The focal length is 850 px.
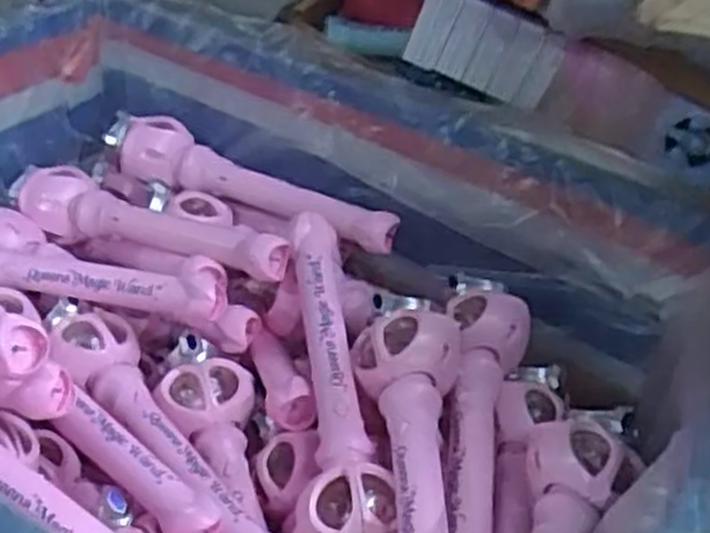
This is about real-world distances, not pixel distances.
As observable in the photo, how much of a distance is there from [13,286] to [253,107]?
0.33m

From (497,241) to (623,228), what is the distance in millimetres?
115

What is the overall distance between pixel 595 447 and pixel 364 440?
18.7 cm

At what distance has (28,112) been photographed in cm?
91.6

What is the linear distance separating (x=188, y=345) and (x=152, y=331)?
0.09 m

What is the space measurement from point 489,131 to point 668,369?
10.79 inches

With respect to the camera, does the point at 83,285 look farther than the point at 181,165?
No

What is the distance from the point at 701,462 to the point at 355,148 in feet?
1.63

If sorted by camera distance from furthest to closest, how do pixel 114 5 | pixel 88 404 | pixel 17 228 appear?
pixel 114 5
pixel 17 228
pixel 88 404

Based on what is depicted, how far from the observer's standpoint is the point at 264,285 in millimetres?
841

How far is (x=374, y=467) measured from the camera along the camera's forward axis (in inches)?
27.53

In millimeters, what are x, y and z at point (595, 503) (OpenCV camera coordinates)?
(184, 186, 679)

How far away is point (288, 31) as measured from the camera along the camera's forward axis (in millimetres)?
913

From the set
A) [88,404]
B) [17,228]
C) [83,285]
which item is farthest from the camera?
[17,228]

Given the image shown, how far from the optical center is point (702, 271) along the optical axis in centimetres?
79.1

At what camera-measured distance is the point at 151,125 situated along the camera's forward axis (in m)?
0.95

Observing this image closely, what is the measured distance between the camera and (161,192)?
941mm

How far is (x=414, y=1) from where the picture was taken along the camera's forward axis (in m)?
0.94

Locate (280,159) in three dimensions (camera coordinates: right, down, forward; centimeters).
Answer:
(-8.5, -11.5, 94.0)

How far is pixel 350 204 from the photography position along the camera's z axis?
926mm

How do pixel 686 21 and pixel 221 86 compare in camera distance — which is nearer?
pixel 686 21

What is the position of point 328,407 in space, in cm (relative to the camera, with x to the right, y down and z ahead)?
(-2.6, 12.4, 74.1)
